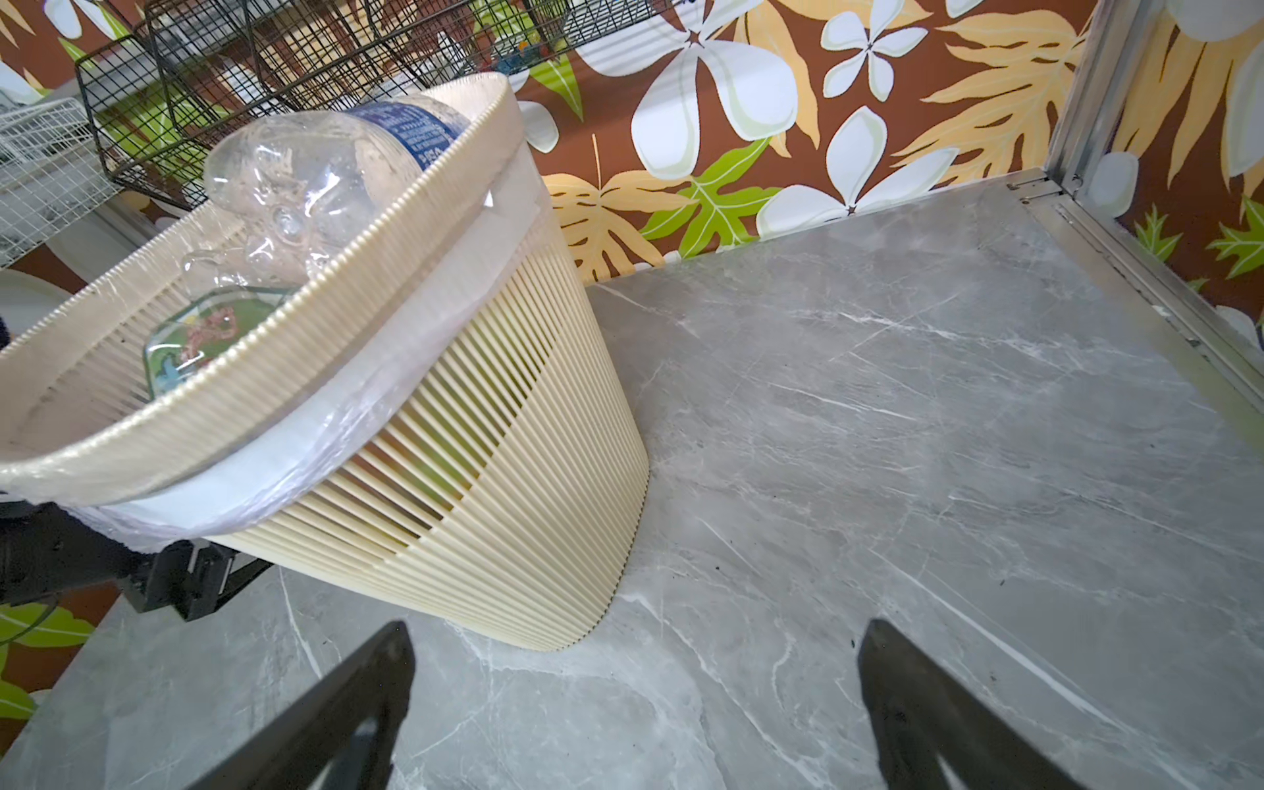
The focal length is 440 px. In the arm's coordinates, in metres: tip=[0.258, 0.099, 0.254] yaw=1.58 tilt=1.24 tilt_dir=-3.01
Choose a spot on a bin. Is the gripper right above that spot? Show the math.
Bin: pixel (476, 517)
Spot straight below the gripper: (768, 765)
Gap right in the image ≈ -0.097 m
Gap up in the image ≈ 0.076 m
Image right, in the arm's axes = (cos(yaw), sin(yaw)) = (cos(1.58), sin(1.58)) = (-0.009, 1.000)
Image up, in the arm's axes = (-sin(yaw), cos(yaw)) = (-1.000, -0.009)
Move = gap right × image right + gap up × image up = -0.097 × (-0.009, 1.000) + 0.076 × (-1.000, -0.009) = (-0.075, -0.098) m
Goal = tip + move = (0.258, 0.099) + (-0.075, -0.098) = (0.183, 0.001) m
Distance to move = √((-0.075)² + (-0.098)²) = 0.123 m
Lined up (within 0.02 m)? 0.123 ≥ 0.02, so no
